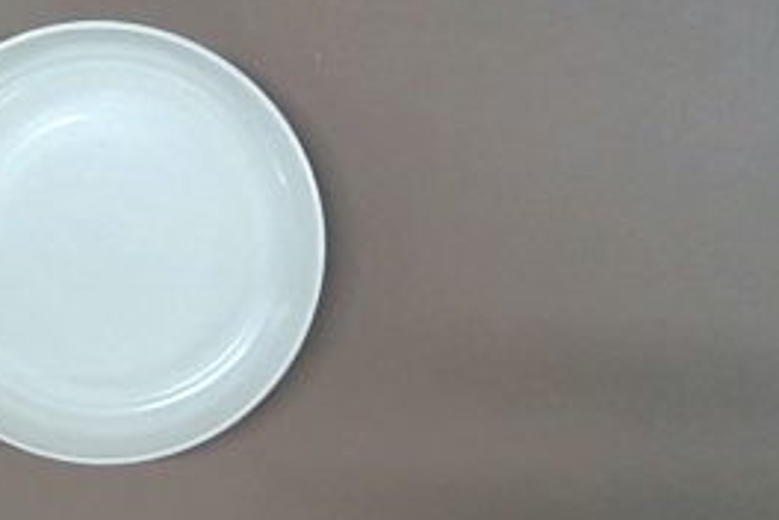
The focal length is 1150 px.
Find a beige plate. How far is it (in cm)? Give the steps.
Location: (104, 240)
Edge pixels: (101, 22), (101, 465)
Size in pixels = 465 − 22 = 443 px
Real size ≈ 20.1 cm
Distance from the camera = focal length × real size ÷ size in pixels = 1150 × 20.1 ÷ 443 = 52.2 cm
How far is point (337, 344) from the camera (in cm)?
54.0
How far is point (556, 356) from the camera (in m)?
0.541
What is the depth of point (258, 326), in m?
0.526
